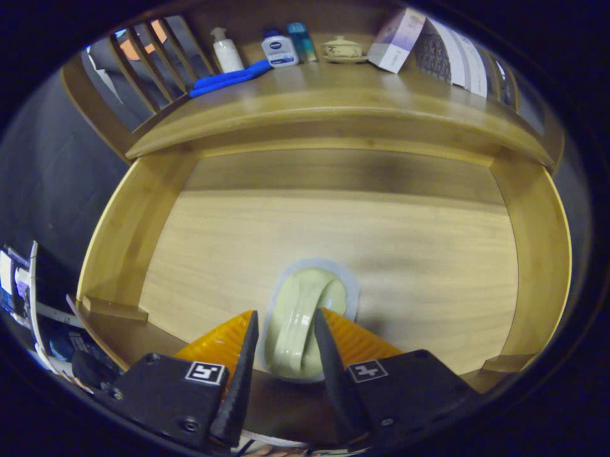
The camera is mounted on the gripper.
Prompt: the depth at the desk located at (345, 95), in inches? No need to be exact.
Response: Around 5 inches

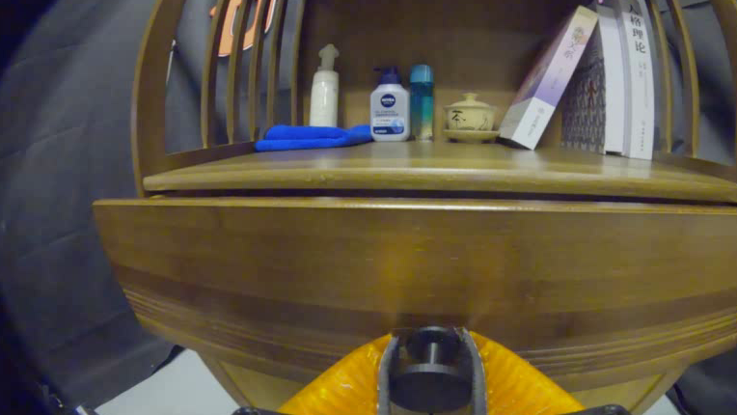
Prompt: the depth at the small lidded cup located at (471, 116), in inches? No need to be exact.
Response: Around 16 inches

